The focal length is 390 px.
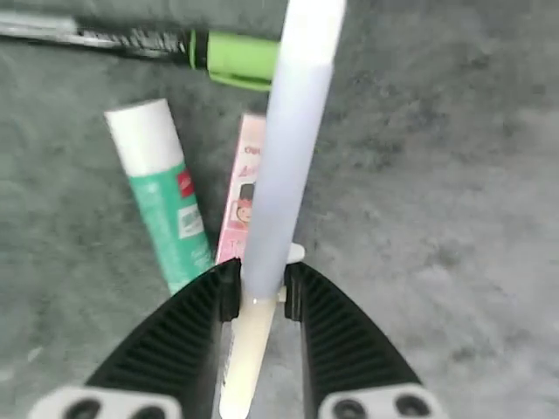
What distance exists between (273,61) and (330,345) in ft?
0.297

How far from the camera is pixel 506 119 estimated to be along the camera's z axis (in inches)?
6.24

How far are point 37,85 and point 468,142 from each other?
6.38 inches

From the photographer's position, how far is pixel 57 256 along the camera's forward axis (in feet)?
0.519

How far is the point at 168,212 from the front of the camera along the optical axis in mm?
136

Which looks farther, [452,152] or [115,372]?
[452,152]

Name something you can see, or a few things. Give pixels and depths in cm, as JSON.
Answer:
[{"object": "marker", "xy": [234, 58], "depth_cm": 12.9}, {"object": "pale pen", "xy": [288, 149], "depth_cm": 10.1}, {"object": "glue stick", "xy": [167, 209], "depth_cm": 13.6}, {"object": "pink eraser", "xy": [248, 175], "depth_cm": 13.7}]

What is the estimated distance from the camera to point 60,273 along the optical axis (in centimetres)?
16.1

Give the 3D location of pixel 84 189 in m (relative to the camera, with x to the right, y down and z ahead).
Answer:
(-0.078, -0.008, 0.150)

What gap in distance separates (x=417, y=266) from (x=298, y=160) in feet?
0.332

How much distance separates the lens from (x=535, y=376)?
21.2cm

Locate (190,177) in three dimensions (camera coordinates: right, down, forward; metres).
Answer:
(-0.038, -0.013, 0.153)

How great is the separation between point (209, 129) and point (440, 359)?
158mm

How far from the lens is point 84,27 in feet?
0.404

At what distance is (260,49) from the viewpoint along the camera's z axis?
0.129 m

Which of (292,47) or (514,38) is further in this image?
(514,38)

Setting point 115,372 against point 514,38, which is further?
point 514,38

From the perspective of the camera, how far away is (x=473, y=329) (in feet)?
0.637
